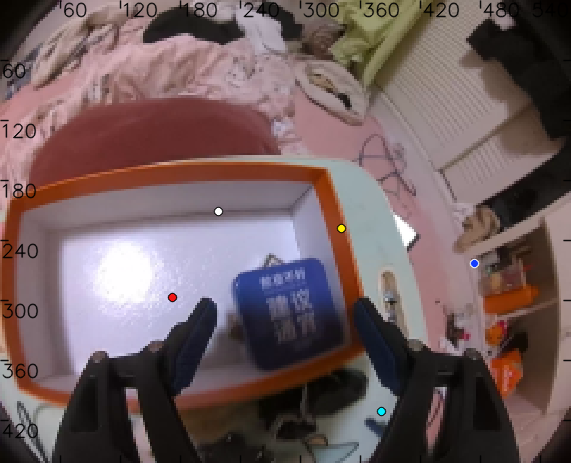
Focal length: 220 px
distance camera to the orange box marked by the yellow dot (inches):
6
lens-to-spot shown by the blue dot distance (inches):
21
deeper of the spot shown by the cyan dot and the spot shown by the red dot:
spot shown by the cyan dot
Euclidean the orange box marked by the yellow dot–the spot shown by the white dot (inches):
4
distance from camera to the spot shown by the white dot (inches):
7
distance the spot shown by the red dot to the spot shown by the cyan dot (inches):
10
